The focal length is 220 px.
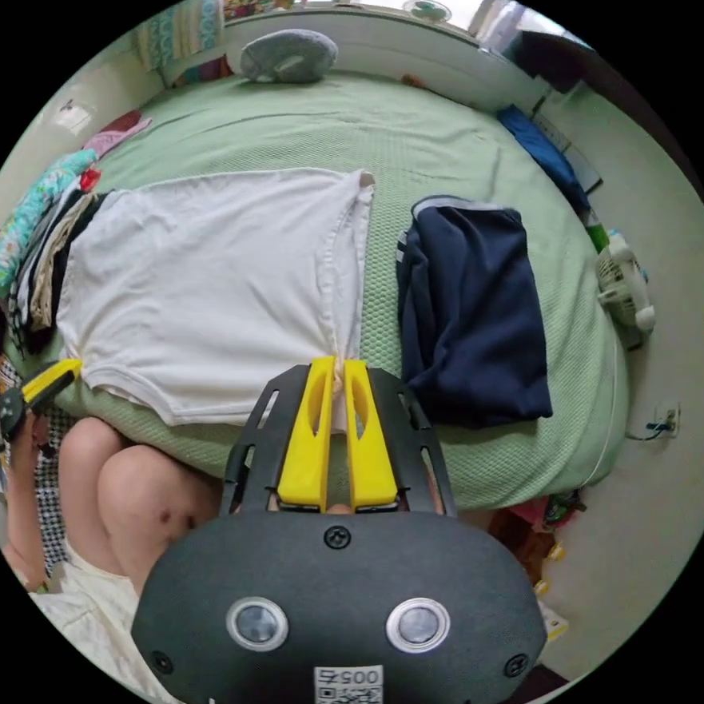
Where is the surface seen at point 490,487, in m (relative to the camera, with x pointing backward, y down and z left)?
(-0.240, 0.184, -0.196)

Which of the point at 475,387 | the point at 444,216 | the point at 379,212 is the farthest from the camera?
the point at 379,212

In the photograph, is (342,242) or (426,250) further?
(342,242)

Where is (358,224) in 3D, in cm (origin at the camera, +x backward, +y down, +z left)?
(-25.9, -16.3, -0.9)

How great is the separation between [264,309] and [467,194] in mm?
396

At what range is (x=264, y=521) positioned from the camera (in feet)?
0.140

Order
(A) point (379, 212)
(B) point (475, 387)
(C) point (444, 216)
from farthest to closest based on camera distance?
(A) point (379, 212) → (C) point (444, 216) → (B) point (475, 387)

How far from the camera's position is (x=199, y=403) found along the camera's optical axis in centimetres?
20.5

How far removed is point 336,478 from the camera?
210mm

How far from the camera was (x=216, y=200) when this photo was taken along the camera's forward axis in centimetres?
26.0

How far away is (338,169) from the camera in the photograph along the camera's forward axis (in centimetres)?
29.9

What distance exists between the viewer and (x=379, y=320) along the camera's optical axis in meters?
0.243

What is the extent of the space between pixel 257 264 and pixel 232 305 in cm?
5.6

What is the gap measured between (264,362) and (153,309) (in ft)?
0.588

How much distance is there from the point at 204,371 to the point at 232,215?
217mm

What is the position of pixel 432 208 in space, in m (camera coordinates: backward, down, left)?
(-0.223, -0.169, -0.095)

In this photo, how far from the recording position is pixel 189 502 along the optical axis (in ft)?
0.699

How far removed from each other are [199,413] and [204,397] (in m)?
0.019

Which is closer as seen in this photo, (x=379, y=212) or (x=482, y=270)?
(x=482, y=270)

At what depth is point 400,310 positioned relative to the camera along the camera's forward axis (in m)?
0.236

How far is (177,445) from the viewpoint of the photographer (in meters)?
0.201

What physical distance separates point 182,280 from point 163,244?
0.299ft

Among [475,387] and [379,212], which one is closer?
[475,387]
